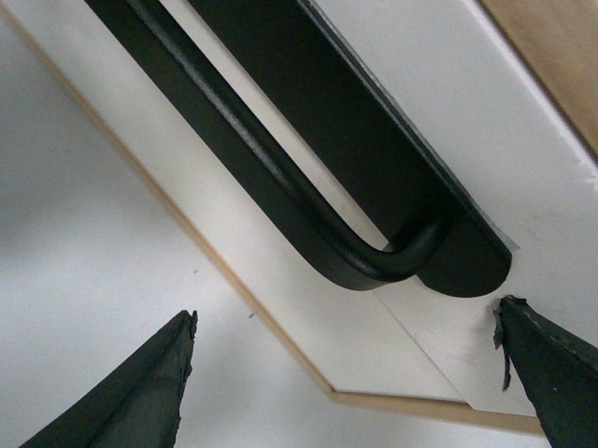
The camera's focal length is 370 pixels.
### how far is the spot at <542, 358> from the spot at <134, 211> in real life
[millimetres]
~217 mm

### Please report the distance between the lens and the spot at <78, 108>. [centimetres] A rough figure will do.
~23 cm

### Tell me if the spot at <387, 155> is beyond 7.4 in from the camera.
no

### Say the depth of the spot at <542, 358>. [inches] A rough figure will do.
~3 in

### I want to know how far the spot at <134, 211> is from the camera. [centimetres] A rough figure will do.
~23 cm

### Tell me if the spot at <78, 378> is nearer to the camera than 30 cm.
yes

